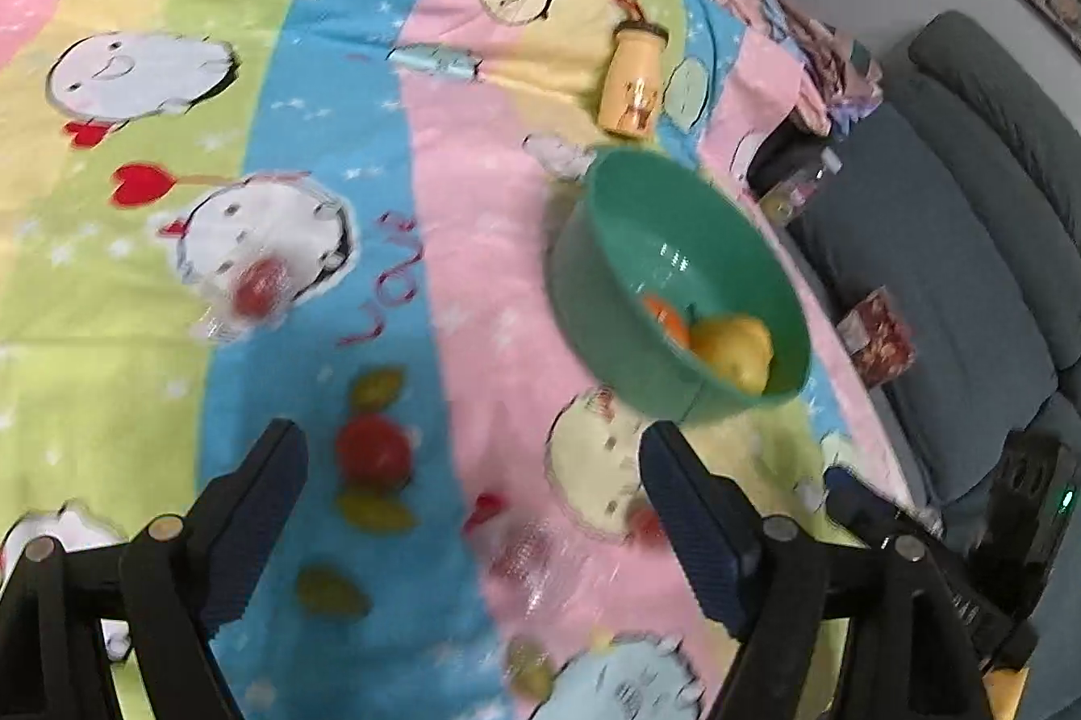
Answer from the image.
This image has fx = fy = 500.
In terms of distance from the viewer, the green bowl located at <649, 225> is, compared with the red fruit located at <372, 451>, farther.
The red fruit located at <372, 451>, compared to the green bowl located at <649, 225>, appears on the left side in the image.
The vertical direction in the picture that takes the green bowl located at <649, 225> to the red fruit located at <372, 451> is down.
